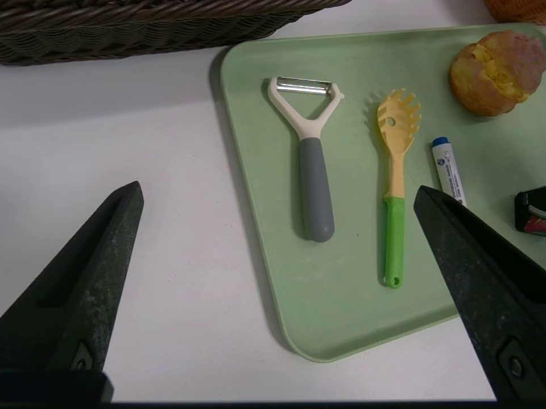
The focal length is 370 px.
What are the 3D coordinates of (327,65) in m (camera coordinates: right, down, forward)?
(0.050, -0.130, 0.345)

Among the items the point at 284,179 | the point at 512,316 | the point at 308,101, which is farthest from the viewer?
the point at 308,101

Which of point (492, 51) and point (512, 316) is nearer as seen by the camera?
point (512, 316)

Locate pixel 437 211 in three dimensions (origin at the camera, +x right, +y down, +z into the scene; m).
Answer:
(0.050, 0.002, 0.115)

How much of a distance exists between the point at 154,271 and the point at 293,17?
21.5cm

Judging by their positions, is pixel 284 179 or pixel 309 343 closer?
pixel 309 343

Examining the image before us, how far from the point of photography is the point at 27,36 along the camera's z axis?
215 millimetres

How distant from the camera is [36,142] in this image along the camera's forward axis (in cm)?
25.9

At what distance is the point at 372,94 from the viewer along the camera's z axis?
1.159ft

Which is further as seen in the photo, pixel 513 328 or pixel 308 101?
pixel 308 101

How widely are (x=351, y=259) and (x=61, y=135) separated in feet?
0.82

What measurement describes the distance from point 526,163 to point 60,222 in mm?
439

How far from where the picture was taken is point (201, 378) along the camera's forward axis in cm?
25.9

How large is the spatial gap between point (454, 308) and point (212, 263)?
215 millimetres

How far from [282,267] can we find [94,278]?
0.22 metres

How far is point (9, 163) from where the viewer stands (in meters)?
0.25

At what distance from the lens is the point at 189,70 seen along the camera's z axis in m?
0.31

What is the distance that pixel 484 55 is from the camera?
35.5 centimetres

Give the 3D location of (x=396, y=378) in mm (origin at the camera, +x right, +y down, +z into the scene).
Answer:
(100, 142, 303)

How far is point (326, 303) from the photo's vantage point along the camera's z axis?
296mm

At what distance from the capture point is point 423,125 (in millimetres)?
363

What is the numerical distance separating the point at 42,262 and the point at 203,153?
0.14 m

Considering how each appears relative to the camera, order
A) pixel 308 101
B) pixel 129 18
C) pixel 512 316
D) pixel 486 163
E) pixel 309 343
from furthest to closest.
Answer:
pixel 486 163 > pixel 308 101 > pixel 309 343 > pixel 129 18 > pixel 512 316
